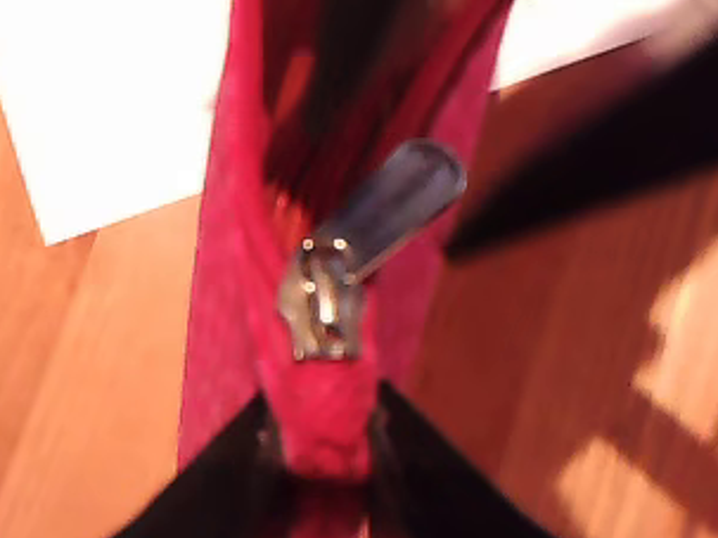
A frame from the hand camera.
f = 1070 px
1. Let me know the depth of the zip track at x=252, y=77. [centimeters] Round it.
From where the picture was taken, the zip track at x=252, y=77 is about 14 cm away.
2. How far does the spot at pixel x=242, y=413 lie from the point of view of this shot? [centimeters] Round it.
The photo places the spot at pixel x=242, y=413 at a depth of 12 cm.
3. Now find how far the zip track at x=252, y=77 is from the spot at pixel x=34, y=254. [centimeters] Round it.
In the real scene, the spot at pixel x=34, y=254 and the zip track at x=252, y=77 are separated by 21 cm, point to point.
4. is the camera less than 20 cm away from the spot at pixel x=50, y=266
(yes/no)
No.
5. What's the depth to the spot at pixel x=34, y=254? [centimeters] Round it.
The spot at pixel x=34, y=254 has a depth from the camera of 33 cm.
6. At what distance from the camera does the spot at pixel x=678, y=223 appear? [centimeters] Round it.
The depth at the spot at pixel x=678, y=223 is 33 cm.
